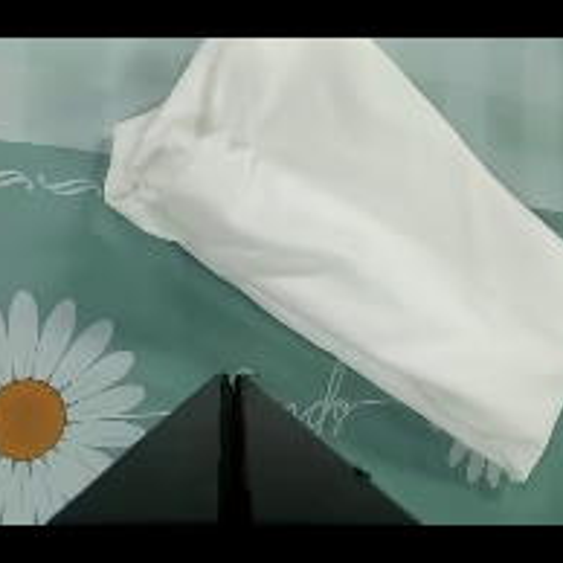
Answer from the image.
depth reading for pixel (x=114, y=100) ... 36.0 cm
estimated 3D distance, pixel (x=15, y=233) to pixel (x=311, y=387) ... 18.7 cm
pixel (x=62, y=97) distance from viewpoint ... 34.5 cm
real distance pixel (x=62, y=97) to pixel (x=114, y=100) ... 2.7 cm
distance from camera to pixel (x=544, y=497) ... 50.9 cm
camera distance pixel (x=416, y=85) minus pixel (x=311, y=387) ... 6.3 cm
